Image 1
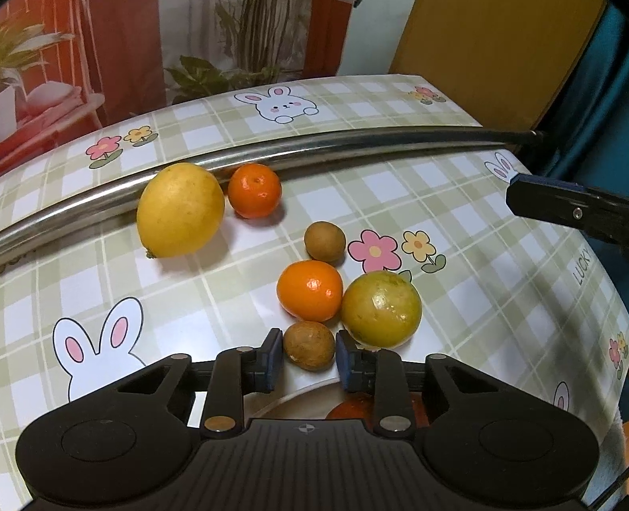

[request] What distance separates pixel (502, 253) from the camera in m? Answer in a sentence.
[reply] The range from the camera to pixel (502, 253) is 0.230 m.
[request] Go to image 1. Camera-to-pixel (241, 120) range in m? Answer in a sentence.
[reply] From where the picture was taken, pixel (241, 120) is about 0.263 m away.
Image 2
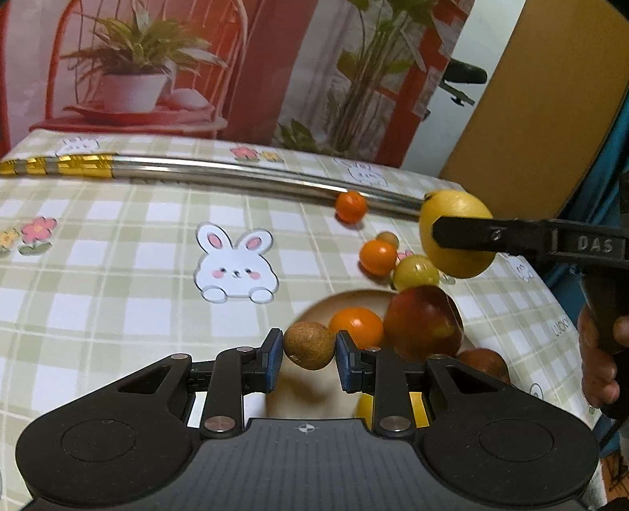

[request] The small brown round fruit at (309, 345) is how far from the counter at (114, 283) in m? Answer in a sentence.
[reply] The actual distance between the counter at (114, 283) and the small brown round fruit at (309, 345) is close to 0.154 m.
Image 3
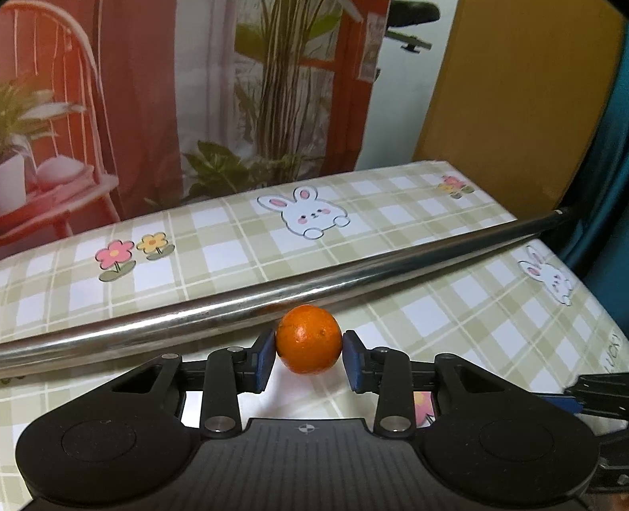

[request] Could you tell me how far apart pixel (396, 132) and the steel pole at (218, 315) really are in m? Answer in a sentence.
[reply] Pixel (396, 132) and the steel pole at (218, 315) are 0.847 m apart.
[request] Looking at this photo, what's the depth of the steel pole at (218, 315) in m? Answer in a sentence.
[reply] In this image, the depth of the steel pole at (218, 315) is roughly 0.166 m.
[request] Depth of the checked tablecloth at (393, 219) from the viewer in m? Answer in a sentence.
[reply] The distance from the camera to the checked tablecloth at (393, 219) is 0.298 m.
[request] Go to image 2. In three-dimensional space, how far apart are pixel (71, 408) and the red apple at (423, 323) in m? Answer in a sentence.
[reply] The real-world distance between pixel (71, 408) and the red apple at (423, 323) is approximately 0.179 m.
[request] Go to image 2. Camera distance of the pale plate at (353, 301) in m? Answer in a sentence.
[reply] The pale plate at (353, 301) sits 0.218 m from the camera.
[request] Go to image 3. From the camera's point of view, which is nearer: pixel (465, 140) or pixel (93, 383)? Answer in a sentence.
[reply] Of pixel (465, 140) and pixel (93, 383), the camera is closer to pixel (93, 383).
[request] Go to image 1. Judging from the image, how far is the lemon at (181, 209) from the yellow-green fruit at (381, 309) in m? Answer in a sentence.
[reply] distance from the lemon at (181, 209) to the yellow-green fruit at (381, 309) is roughly 0.116 m
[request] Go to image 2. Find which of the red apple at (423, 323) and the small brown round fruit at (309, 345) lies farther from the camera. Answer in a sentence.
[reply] Of the two, the red apple at (423, 323) and the small brown round fruit at (309, 345), the farther is the red apple.
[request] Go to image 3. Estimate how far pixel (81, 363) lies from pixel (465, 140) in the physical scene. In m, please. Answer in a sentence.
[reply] A string stretched from pixel (465, 140) to pixel (81, 363) would measure 0.557 m.
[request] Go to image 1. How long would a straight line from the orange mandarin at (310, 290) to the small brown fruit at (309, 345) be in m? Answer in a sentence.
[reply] The distance from the orange mandarin at (310, 290) to the small brown fruit at (309, 345) is 0.028 m.
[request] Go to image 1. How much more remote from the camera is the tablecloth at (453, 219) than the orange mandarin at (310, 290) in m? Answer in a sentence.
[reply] Compared with the orange mandarin at (310, 290), the tablecloth at (453, 219) is farther from the lens by 0.086 m.
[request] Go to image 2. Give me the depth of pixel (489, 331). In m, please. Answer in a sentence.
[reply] Relative to the camera, pixel (489, 331) sits at a depth of 0.275 m.
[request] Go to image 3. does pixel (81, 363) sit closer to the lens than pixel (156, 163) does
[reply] yes
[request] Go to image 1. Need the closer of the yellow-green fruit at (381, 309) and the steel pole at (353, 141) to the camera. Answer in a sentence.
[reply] Of the two, the yellow-green fruit at (381, 309) and the steel pole at (353, 141), the one nearest the camera is the yellow-green fruit.
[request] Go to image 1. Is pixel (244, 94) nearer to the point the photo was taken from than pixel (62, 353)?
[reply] no
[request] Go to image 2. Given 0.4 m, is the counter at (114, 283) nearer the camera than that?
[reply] yes
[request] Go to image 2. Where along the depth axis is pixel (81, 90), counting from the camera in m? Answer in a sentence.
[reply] Pixel (81, 90) appears at a camera distance of 0.361 m.
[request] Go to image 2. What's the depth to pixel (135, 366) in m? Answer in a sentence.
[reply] Looking through the camera, pixel (135, 366) is about 0.148 m away.
